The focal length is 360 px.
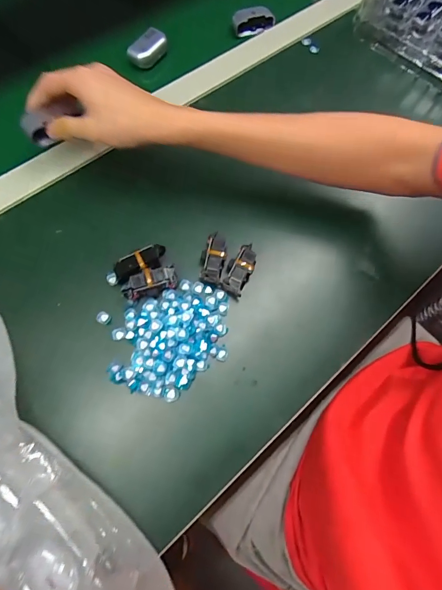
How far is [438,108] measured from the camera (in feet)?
1.558

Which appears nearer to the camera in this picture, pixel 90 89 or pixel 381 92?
pixel 90 89

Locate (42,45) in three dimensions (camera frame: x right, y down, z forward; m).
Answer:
(-0.342, -0.480, 0.656)

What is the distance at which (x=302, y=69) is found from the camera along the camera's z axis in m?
0.480

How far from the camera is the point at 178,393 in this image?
13.08 inches

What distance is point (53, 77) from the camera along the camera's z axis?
0.325 meters

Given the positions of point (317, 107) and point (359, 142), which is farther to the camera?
point (317, 107)

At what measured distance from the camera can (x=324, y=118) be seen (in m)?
0.320

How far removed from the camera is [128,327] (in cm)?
34.7

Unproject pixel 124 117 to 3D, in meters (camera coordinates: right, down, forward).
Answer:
(-0.087, -0.162, 0.315)

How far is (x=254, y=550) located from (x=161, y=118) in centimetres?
50.2

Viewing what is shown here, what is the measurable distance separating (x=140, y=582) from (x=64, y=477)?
0.094 m

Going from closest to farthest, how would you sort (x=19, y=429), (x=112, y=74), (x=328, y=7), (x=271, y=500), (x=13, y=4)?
(x=19, y=429) < (x=112, y=74) < (x=271, y=500) < (x=328, y=7) < (x=13, y=4)

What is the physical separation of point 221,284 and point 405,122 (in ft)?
0.725

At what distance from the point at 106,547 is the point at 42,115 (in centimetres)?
37.5

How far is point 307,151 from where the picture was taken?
0.330m

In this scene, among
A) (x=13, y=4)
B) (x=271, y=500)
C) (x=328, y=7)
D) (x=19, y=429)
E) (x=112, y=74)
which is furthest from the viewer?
(x=13, y=4)

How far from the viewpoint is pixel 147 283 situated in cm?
34.7

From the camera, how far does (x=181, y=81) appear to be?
449mm

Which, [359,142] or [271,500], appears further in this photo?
[271,500]

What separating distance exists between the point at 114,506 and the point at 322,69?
22.25 inches

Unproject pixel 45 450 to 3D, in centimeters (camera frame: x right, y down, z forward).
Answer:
(-13.8, 12.0, 29.6)

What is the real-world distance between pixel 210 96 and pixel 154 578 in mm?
496
